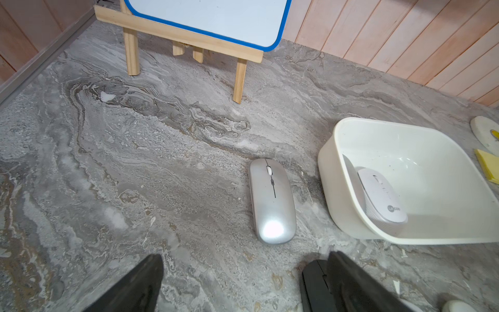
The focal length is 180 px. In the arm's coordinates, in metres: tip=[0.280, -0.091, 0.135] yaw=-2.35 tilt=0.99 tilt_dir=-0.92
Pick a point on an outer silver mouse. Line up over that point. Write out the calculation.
Outer silver mouse: at (271, 200)
Going straight down, the gripper lands at: (223, 261)
Error right in the image ≈ 0.054 m
Error up in the image ≈ 0.062 m
Image right, in the arm's axes = (cos(yaw), sin(yaw)) = (cos(-2.35), sin(-2.35)) = (-0.703, -0.711)
Image up, in the arm's axes = (-sin(yaw), cos(yaw)) = (0.711, -0.703)
Move = error right × image right + error up × image up = 0.054 × (-0.703, -0.711) + 0.062 × (0.711, -0.703) = (0.006, -0.082) m
New position = tip + move = (0.280, -0.091) + (0.006, -0.082) = (0.286, -0.173) m
Distance to move = √(0.006² + (-0.082)²) = 0.082 m
Lined up to begin with (within 0.02 m)? 0.082 ≥ 0.02, so no
